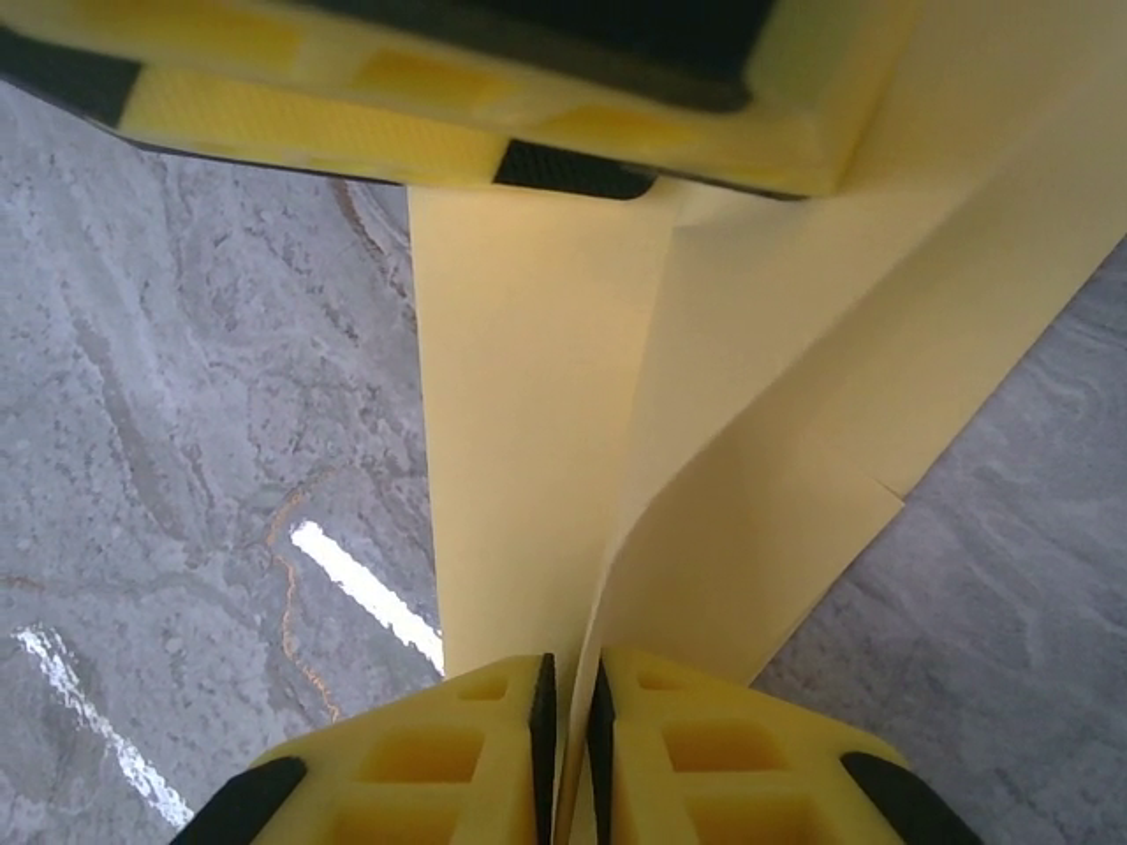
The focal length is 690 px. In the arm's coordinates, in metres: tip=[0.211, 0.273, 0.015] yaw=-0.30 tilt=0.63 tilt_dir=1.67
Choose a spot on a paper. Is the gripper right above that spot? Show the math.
Paper: pixel (530, 442)
Going straight down, the gripper lands at: (573, 683)
Offset right in the image ~ -0.006 m
Offset up in the image ~ 0.034 m
Image right, in the arm's axes = (cos(yaw), sin(yaw)) = (cos(-0.30), sin(-0.30)) = (0.955, -0.296)
Image up, in the arm's axes = (-sin(yaw), cos(yaw)) = (0.296, 0.955)
Move = offset right * image right + offset up * image up = -0.006 * (0.955, -0.296) + 0.034 * (0.296, 0.955) = (0.004, 0.034) m
New position = tip + move = (0.211, 0.273) + (0.004, 0.034) = (0.215, 0.307) m
Length of the move = sqrt(0.004**2 + 0.034**2) = 0.034 m
Lined up (within 0.02 m)? 0.034 >= 0.02, so no
